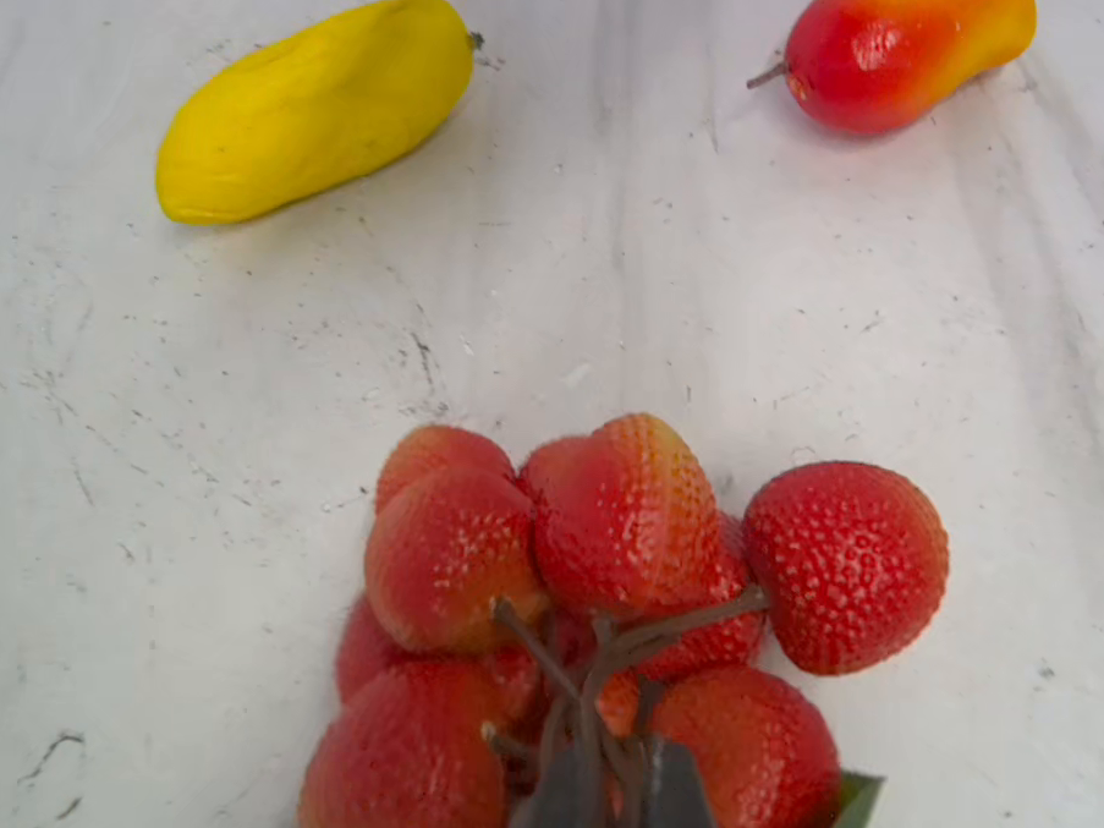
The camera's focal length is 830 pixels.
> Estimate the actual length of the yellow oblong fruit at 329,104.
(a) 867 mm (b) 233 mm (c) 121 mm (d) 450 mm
c
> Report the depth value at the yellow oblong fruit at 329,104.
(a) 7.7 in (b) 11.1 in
b
